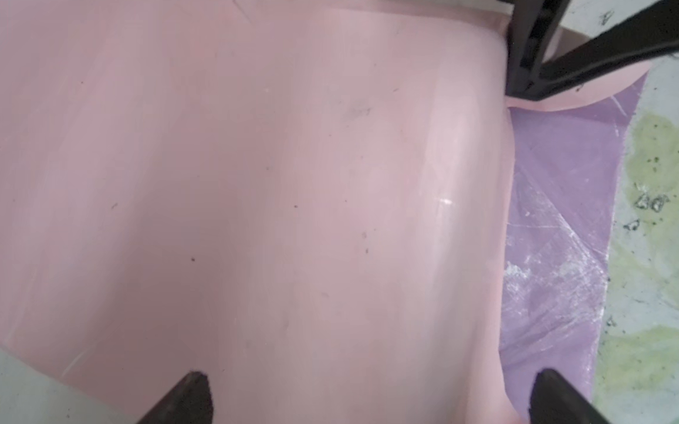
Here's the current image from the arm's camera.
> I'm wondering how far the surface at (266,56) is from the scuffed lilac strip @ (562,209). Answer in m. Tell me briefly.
Estimated: 0.136 m.
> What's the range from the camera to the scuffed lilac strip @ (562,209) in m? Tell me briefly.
I'd say 0.167 m.
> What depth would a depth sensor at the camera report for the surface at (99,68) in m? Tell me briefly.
0.150 m.
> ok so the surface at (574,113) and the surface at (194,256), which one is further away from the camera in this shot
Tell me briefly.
The more distant is the surface at (574,113).
